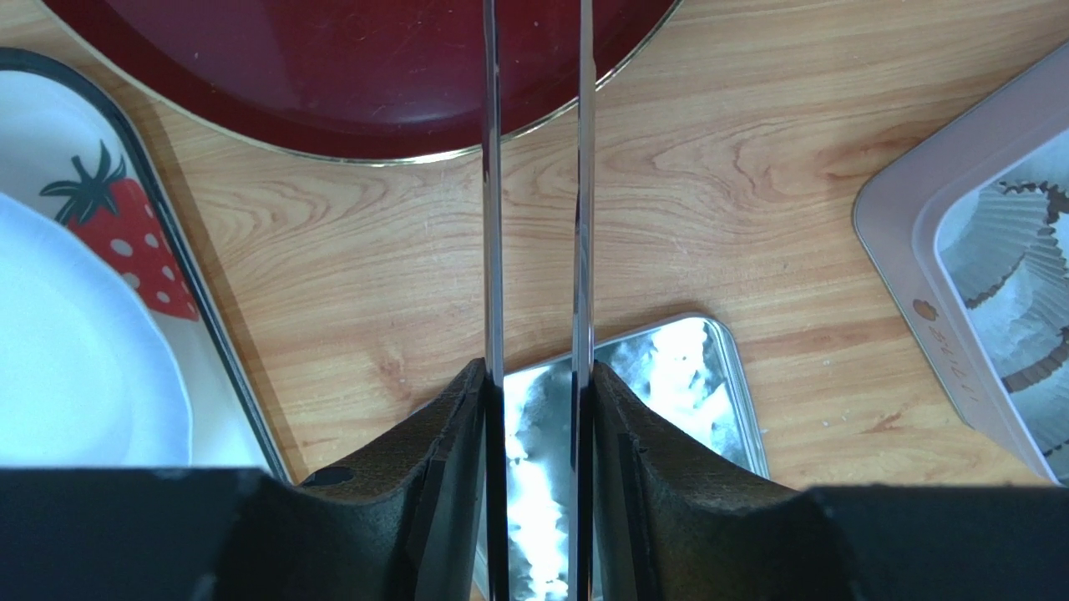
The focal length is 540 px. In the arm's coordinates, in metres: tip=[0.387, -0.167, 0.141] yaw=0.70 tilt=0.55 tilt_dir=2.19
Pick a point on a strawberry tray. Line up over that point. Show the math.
Strawberry tray: at (113, 231)
Where the gripper would land: (530, 261)
Gap right in the image ≈ -0.197 m
Gap up in the image ≈ 0.017 m
Image right, in the arm's axes = (cos(yaw), sin(yaw)) = (cos(0.70), sin(0.70)) = (0.765, 0.644)
Image up, in the arm's axes = (-sin(yaw), cos(yaw)) = (-0.644, 0.765)
Move = gap right * image right + gap up * image up = -0.197 * (0.765, 0.644) + 0.017 * (-0.644, 0.765) = (-0.162, -0.114) m
Target = tip + move = (0.387, -0.167) + (-0.162, -0.114) = (0.225, -0.281) m
Length of the move = sqrt((-0.162)^2 + (-0.114)^2) = 0.198 m
Already lined up (within 0.02 m)? 0.198 >= 0.02, so no
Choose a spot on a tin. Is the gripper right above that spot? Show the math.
Tin: at (898, 239)
Where the gripper would land: (530, 261)
Gap right in the image ≈ 0.162 m
Gap up in the image ≈ 0.020 m
Image right, in the arm's axes = (cos(yaw), sin(yaw)) = (cos(0.70), sin(0.70)) = (0.765, 0.644)
Image up, in the arm's axes = (-sin(yaw), cos(yaw)) = (-0.644, 0.765)
Move = gap right * image right + gap up * image up = 0.162 * (0.765, 0.644) + 0.020 * (-0.644, 0.765) = (0.111, 0.120) m
Target = tip + move = (0.387, -0.167) + (0.111, 0.120) = (0.498, -0.047) m
Length of the move = sqrt(0.111^2 + 0.120^2) = 0.163 m
Lined up (within 0.02 m)? 0.163 >= 0.02, so no
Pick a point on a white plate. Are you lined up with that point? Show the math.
White plate: at (63, 351)
Where the gripper would land: (530, 261)
Gap right in the image ≈ -0.232 m
Gap up in the image ≈ -0.041 m
Image right, in the arm's axes = (cos(yaw), sin(yaw)) = (cos(0.70), sin(0.70)) = (0.765, 0.644)
Image up, in the arm's axes = (-sin(yaw), cos(yaw)) = (-0.644, 0.765)
Move = gap right * image right + gap up * image up = -0.232 * (0.765, 0.644) + (-0.041) * (-0.644, 0.765) = (-0.151, -0.181) m
Target = tip + move = (0.387, -0.167) + (-0.151, -0.181) = (0.236, -0.348) m
Length of the move = sqrt((-0.151)^2 + (-0.181)^2) = 0.236 m
Lined up (within 0.02 m)? 0.236 >= 0.02, so no
